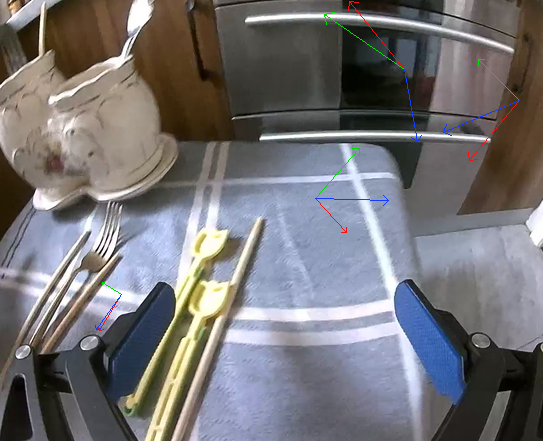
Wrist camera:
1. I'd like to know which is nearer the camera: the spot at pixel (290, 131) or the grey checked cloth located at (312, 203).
the grey checked cloth located at (312, 203)
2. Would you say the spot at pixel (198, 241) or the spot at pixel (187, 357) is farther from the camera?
the spot at pixel (198, 241)
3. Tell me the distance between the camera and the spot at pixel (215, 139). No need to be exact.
approximately 524 mm
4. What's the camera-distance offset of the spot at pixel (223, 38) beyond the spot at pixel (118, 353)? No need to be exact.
approximately 310 mm
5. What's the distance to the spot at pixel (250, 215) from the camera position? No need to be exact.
approximately 205 mm
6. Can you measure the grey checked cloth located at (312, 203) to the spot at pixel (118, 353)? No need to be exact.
approximately 170 mm
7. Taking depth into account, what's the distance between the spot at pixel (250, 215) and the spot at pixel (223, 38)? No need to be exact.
approximately 347 mm
